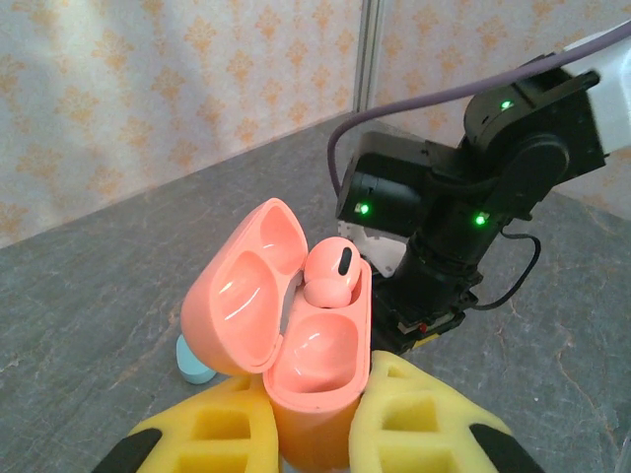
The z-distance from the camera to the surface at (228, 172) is 0.72 m.
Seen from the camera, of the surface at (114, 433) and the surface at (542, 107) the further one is the surface at (114, 433).
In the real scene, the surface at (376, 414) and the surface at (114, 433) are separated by 0.38 m, point to point.
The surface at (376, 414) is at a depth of 0.06 m.
